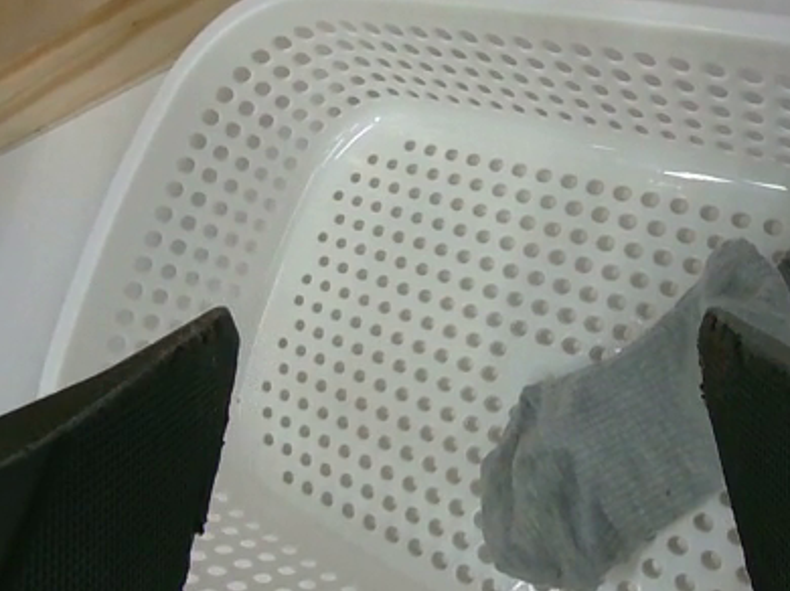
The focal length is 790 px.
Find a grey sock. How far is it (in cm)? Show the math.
Position in the image: (602, 458)
Opposite edges: (594, 365), (701, 499)
Apparent span = √((701 − 594)² + (499 − 365)²) = 171 px
Real span ≈ 5.7 cm
Distance from the camera = focal length × real span ÷ apparent span = 790 × 5.7 ÷ 171 = 26.3 cm
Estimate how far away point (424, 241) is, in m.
0.35
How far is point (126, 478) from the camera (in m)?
0.10
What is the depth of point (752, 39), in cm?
22.5
